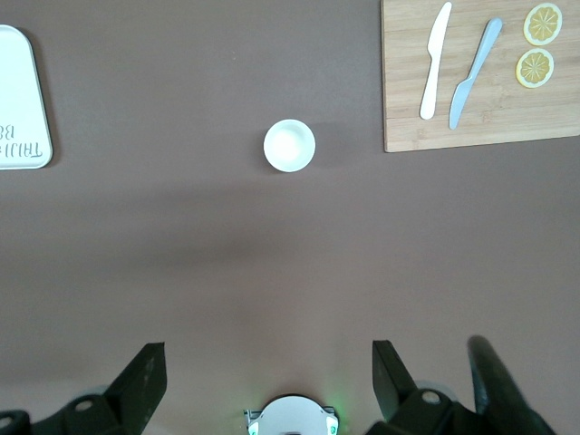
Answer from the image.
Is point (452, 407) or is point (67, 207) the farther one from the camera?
That's point (67, 207).
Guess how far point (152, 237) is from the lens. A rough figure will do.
Its depth is about 636 millimetres.
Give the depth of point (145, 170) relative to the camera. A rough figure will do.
About 606 millimetres.
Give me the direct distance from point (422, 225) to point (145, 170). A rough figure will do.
They're about 502 millimetres apart.
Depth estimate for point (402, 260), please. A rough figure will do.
It's 653 millimetres away.
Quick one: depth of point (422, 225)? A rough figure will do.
Estimated at 636 millimetres.
